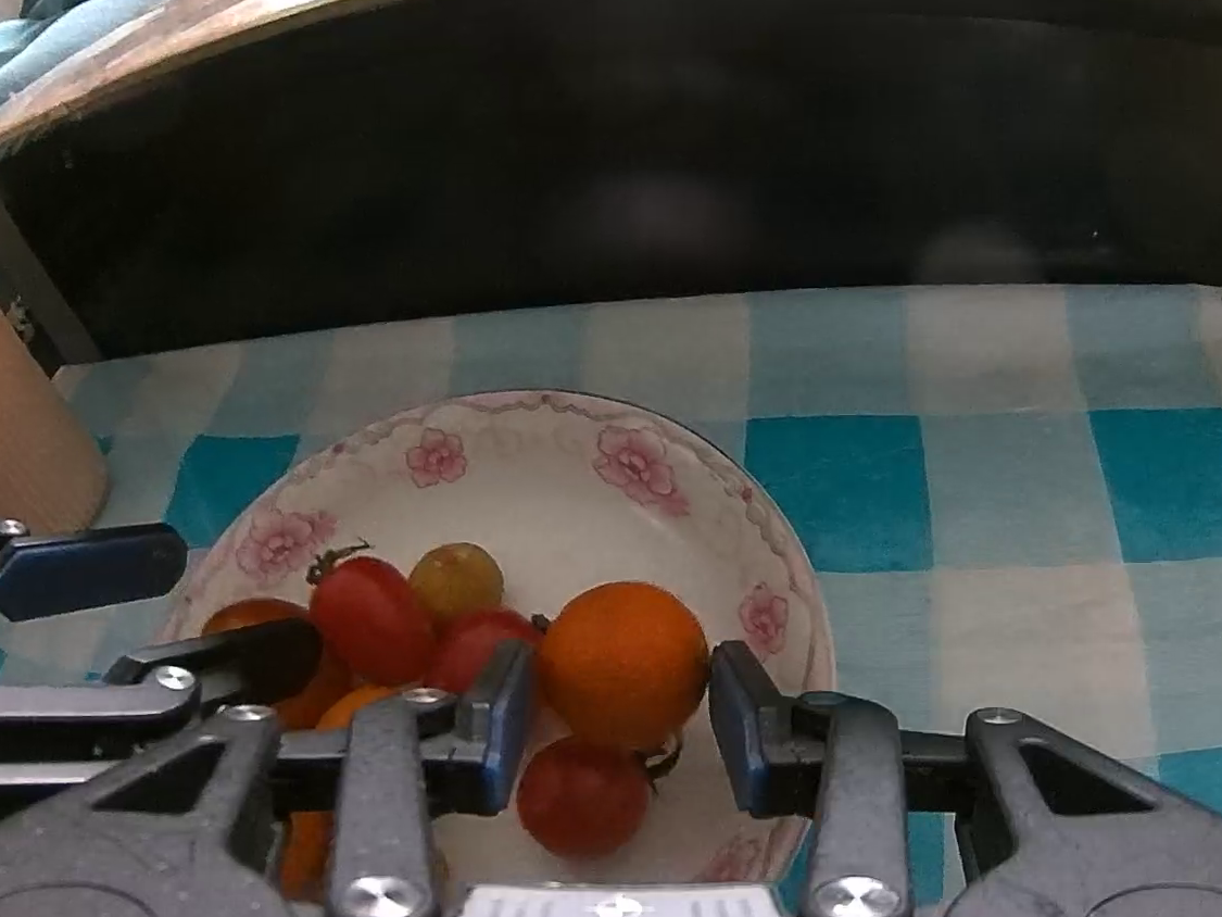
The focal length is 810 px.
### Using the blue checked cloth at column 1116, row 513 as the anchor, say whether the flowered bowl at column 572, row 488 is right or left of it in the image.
Left.

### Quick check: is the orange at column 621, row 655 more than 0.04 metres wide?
No.

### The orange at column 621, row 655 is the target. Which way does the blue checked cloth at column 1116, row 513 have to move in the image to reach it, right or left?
Left.

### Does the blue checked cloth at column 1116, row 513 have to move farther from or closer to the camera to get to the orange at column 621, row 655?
Closer.

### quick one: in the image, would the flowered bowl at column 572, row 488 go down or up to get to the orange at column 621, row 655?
Down.

